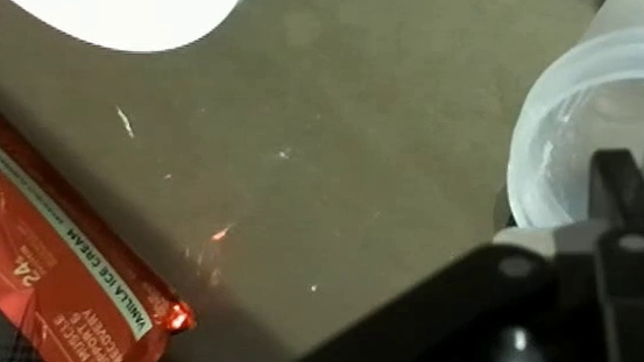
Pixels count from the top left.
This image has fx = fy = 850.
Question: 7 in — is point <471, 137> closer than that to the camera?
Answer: No

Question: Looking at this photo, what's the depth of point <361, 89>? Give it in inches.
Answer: 16.4 in

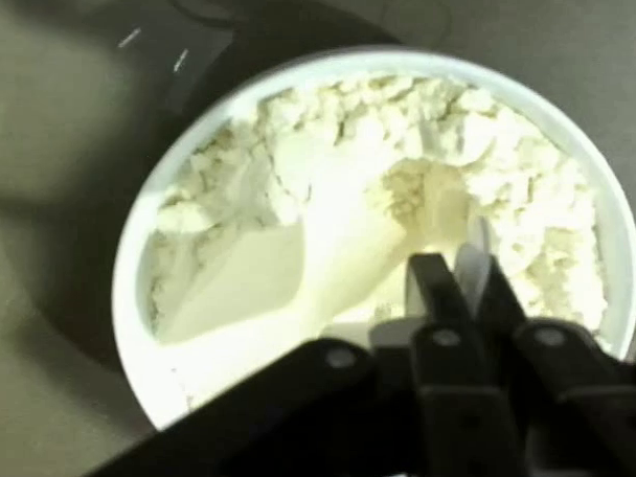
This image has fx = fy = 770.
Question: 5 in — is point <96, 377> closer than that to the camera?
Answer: No

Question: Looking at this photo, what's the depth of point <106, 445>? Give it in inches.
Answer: 13.0 in

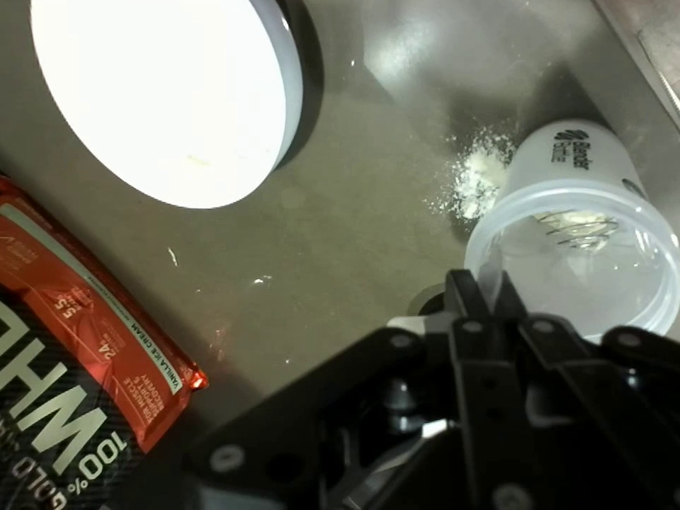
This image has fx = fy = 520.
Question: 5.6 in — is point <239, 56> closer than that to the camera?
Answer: No

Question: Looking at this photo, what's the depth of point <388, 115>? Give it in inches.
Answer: 13.5 in

